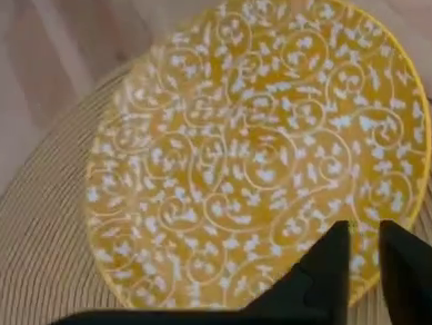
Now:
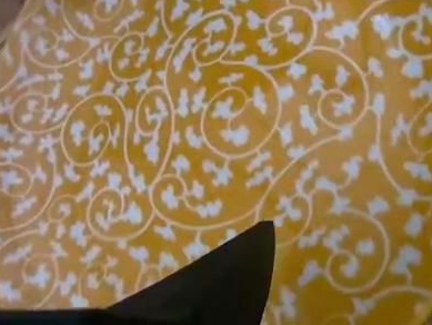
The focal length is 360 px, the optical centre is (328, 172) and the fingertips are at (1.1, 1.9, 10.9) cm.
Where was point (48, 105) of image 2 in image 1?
[138, 134]
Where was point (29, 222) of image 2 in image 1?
[119, 211]
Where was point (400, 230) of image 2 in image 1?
[357, 246]
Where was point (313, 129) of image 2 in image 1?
[315, 179]
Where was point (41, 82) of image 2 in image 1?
[136, 119]
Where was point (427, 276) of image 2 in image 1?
[366, 273]
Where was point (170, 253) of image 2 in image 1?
[213, 244]
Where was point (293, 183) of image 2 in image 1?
[298, 210]
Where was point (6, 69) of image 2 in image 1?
[114, 107]
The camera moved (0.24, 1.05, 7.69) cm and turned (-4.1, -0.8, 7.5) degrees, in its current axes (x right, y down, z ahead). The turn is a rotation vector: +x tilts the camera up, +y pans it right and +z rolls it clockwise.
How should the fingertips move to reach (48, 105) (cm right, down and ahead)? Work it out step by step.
Same point in image 1: (138, 134)
Lens distortion: small
Without the rotation = (138, 134) rotated by (4.1, 0.8, -7.5) degrees = (138, 133)
Shift in x = 138 - 48 = 90 px
Pixels from centre = 138 - 328 = -190 px
Depth = (focal length × move right - pixels from centre × move ahead) / shift = (360 × 0.24 - (-190) × 7.69) / 90 = (86.4 - (-1461.1)) / 90 = 1547.5 / 90 = 17.2 cm
Right of the camera ≈ -13.6 cm
Down from the camera ≈ -3.2 cm
Offset = (right, down, depth) - fingertips = (-13.6, -3.2, 17.2) - (1.1, 1.9, 10.9) = (-14.7, -5.1, 6.3) cm
Is that point where the fingertips would close? no
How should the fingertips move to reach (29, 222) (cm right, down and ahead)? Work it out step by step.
Same point in image 1: (119, 211)
Lens distortion: small
Without the rotation = (119, 211) rotated by (4.1, 0.8, -7.5) degrees = (132, 211)
Shift in x = 132 - 29 = 103 px
Pixels from centre = 132 - 328 = -196 px
Depth = (focal length × move right - pixels from centre × move ahead) / shift = (360 × 0.24 - (-196) × 7.69) / 103 = (86.4 - (-1507.24)) / 103 = 1593.64 / 103 = 15.5 cm
Right of the camera ≈ -13.1 cm
Down from the camera ≈ 2.2 cm
Offset = (right, down, depth) - fingertips = (-13.1, 2.2, 15.5) - (1.1, 1.9, 10.9) = (-14.2, 0.3, 4.6) cm
Is that point where the fingertips would close? no
